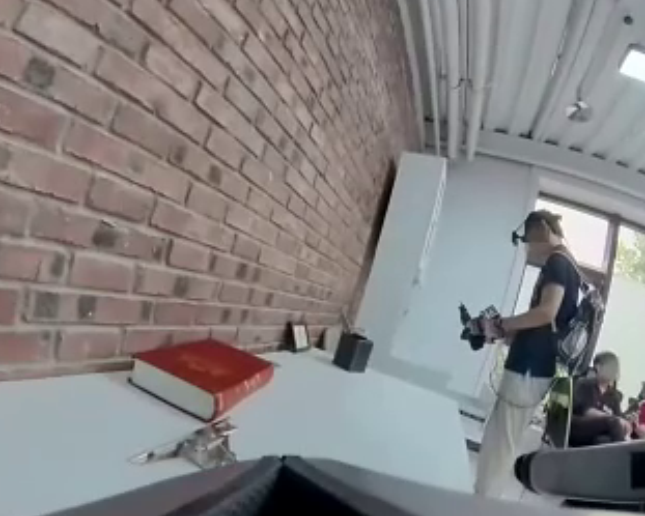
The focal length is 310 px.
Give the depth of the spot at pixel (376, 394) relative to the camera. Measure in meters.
0.828 m.
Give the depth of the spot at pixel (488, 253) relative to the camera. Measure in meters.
2.705 m.
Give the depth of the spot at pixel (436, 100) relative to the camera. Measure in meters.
2.159 m.
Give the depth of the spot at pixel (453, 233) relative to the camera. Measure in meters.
2.807 m.
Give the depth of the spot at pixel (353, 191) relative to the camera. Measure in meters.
1.398 m.
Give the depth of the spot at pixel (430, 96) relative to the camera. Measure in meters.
2.222 m.
